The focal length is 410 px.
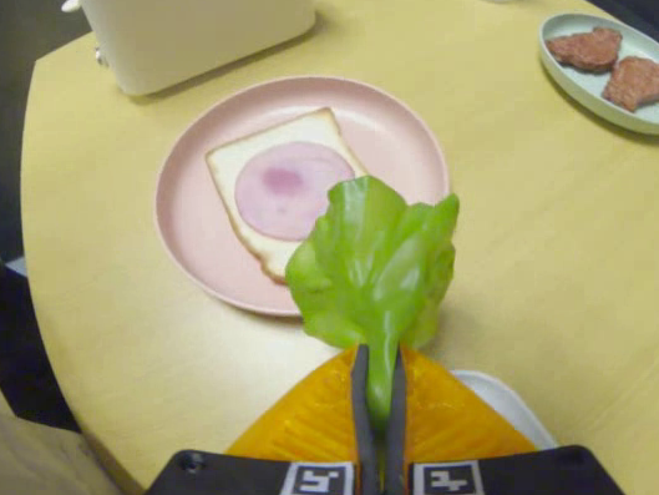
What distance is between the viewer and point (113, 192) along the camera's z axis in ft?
1.03

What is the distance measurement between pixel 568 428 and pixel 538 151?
254 mm

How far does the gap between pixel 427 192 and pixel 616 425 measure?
23.6 centimetres

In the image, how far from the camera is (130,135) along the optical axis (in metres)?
0.34

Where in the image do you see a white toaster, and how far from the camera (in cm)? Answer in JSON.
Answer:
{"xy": [194, 1], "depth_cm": 28.0}

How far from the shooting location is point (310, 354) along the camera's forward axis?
0.820 feet

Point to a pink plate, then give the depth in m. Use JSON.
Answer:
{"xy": [399, 125], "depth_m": 0.291}

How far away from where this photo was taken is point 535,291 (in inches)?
10.10

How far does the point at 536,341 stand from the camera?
24.2cm

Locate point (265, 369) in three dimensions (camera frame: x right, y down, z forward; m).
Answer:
(-0.042, 0.089, 0.247)

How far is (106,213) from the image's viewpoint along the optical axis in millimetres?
306

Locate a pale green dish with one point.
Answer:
(592, 94)

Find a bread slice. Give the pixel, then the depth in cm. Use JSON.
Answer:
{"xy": [229, 170], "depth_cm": 27.7}

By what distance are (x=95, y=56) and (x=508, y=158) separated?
0.52 m

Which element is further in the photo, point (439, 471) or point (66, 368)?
point (66, 368)

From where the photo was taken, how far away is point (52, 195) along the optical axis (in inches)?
12.62

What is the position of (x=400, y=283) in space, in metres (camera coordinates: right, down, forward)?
(0.025, 0.015, 0.143)

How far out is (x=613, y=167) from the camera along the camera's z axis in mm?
287

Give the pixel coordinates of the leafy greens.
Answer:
(373, 262)

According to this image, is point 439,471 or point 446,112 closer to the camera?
point 439,471

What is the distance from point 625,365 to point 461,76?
0.33m

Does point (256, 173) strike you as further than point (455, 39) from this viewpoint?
No
